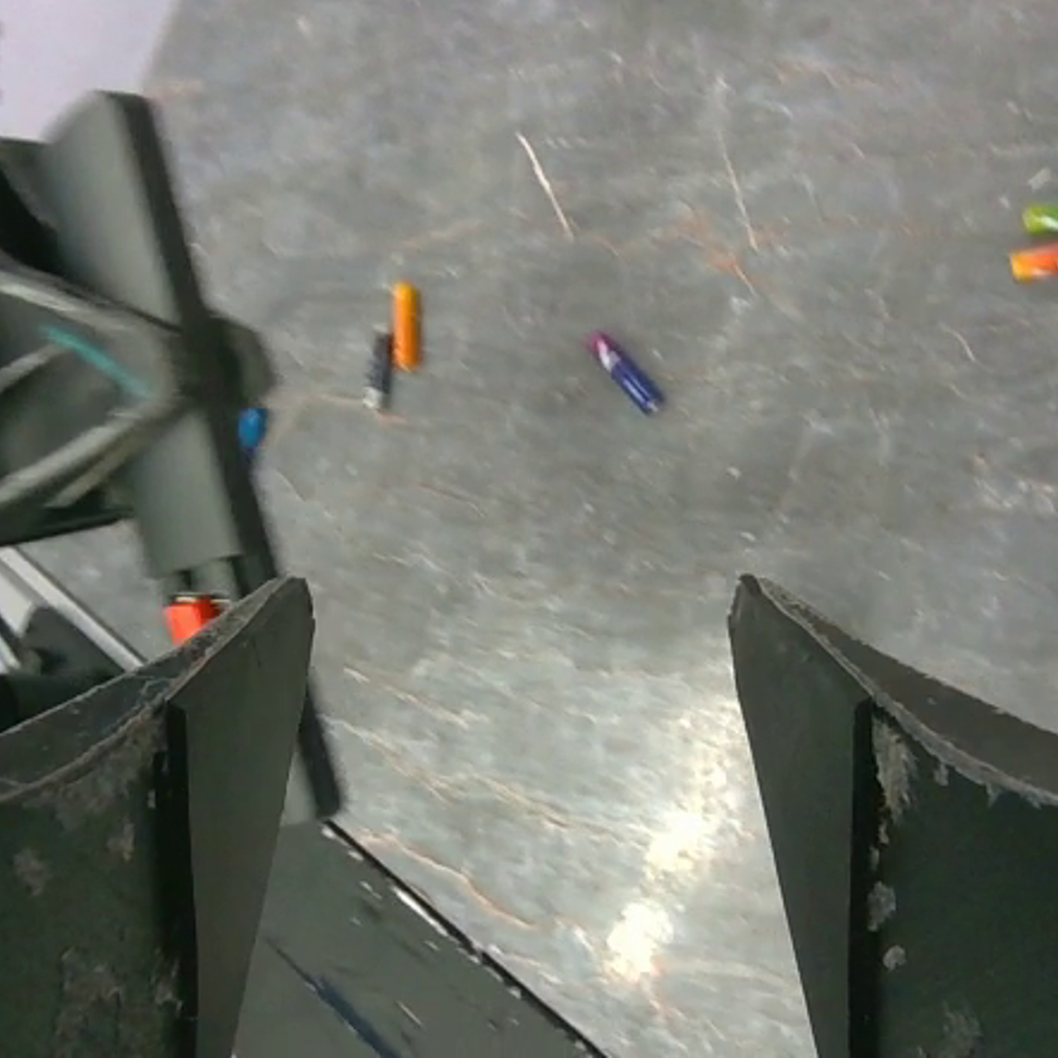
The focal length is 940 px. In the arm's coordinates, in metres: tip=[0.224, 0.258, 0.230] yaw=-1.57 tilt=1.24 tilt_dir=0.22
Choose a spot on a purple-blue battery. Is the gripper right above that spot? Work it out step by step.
Purple-blue battery: at (626, 376)
Going straight down, the gripper lands at: (849, 684)
Gap right in the picture ≈ -0.072 m
Gap up in the picture ≈ 0.128 m
Picture right, in the arm's axes = (cos(yaw), sin(yaw)) = (cos(-1.57), sin(-1.57)) = (0.001, -1.000)
Picture up, in the arm's axes = (-sin(yaw), cos(yaw)) = (1.000, 0.001)
Move = gap right · picture right + gap up · picture up = -0.072 · (0.001, -1.000) + 0.128 · (1.000, 0.001) = (0.128, 0.072) m
Target = tip + move = (0.224, 0.258) + (0.128, 0.072) = (0.352, 0.330) m
Length of the move = √(0.128² + 0.072²) = 0.147 m
Lined up (within 0.02 m)? 0.147 ≥ 0.02, so no
